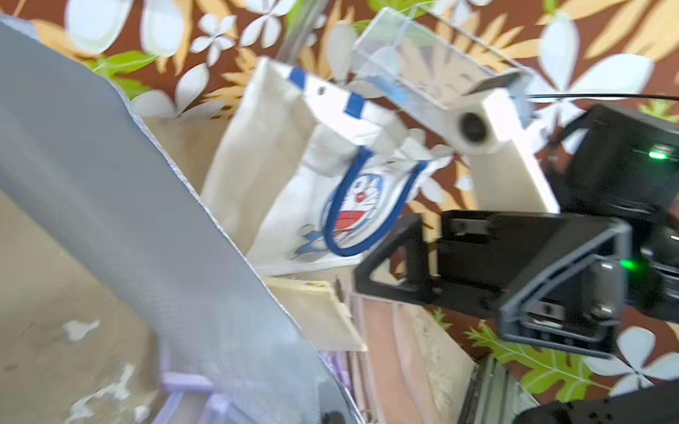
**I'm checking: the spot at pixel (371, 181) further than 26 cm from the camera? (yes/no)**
yes

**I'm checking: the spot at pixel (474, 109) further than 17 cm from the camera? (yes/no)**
yes

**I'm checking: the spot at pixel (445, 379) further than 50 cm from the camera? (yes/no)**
yes

